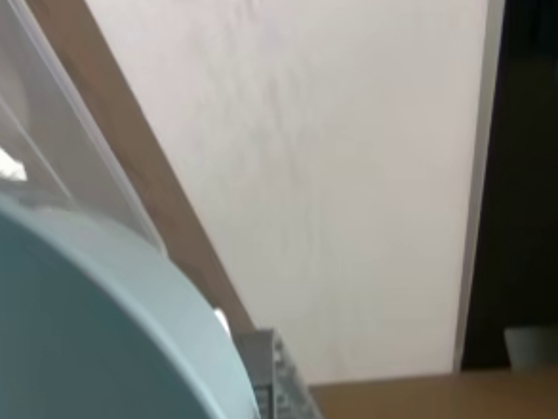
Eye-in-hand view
Say the depth of the surface at (309, 254). Answer in centimetres. Number only.
89.4
Tell me: the surface at (119, 338) or the surface at (326, 98), which is nearer the camera?
surface at (119, 338)
Please tell me the depth of the surface at (490, 397) as seen from the camera. Answer in centimetres. Number only.
122.6
How far does the camera sit from the surface at (183, 88) in centimetres? Number only.
63.5
Of the surface at (35, 322) and the surface at (263, 303), which lies nearer to the camera?
surface at (35, 322)
What distance separates the surface at (309, 254) from the surface at (183, 88) in centimetres? Number only.
34.9
